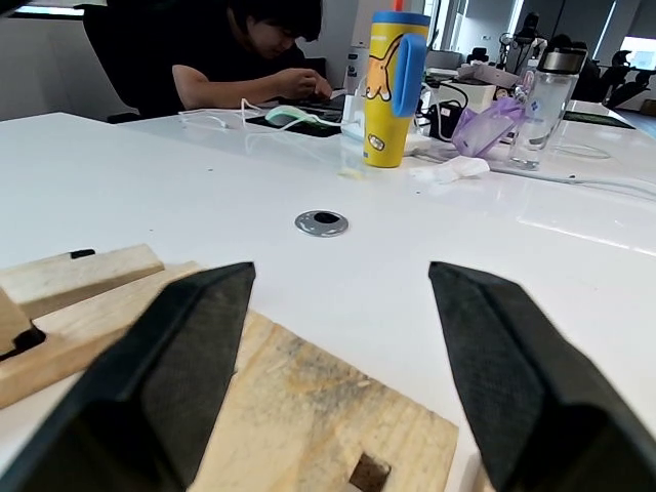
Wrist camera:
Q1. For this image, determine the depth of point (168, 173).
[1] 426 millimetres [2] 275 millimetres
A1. 1

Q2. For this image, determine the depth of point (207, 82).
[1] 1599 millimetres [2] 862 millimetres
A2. 2

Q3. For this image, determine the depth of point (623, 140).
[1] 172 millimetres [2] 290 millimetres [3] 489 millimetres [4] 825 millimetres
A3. 4

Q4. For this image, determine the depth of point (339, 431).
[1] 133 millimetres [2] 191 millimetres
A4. 1

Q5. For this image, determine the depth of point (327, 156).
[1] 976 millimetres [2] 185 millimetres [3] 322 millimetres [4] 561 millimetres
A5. 4

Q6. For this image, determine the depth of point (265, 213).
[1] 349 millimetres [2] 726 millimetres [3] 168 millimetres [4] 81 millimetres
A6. 1

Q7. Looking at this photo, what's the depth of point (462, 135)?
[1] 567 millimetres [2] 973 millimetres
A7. 1

